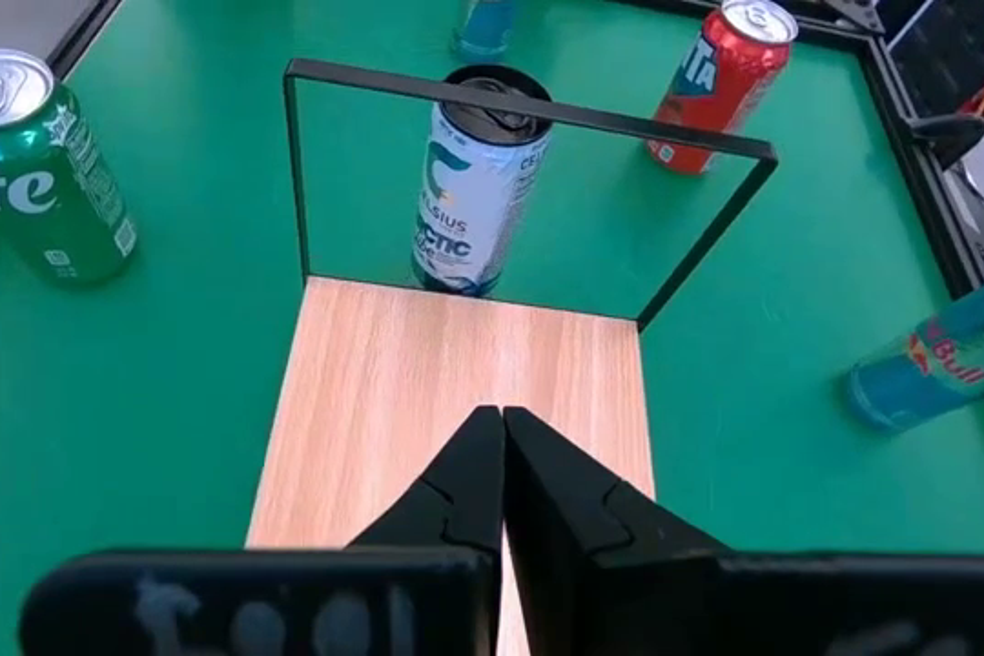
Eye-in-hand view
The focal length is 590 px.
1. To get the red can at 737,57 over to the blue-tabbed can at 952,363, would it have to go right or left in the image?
Right.
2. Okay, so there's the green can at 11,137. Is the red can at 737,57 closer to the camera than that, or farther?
Farther.
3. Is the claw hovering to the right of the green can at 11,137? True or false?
True.
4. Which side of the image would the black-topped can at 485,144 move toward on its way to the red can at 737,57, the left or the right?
Right.
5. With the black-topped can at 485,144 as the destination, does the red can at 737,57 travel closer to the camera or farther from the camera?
Closer.
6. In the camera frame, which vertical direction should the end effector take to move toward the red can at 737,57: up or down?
Up.
